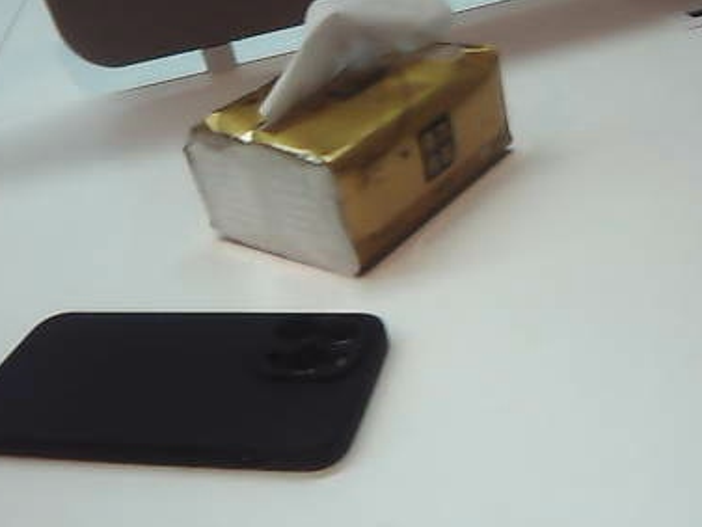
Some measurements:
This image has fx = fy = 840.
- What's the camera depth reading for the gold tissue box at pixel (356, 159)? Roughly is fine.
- 15in
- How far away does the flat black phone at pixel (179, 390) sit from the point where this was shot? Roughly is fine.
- 13in
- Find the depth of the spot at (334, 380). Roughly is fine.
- 12in
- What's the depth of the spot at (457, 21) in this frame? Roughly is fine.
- 26in
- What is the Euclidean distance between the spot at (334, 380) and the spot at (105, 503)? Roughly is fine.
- 3in
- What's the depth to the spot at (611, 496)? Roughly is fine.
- 10in
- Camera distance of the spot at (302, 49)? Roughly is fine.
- 15in
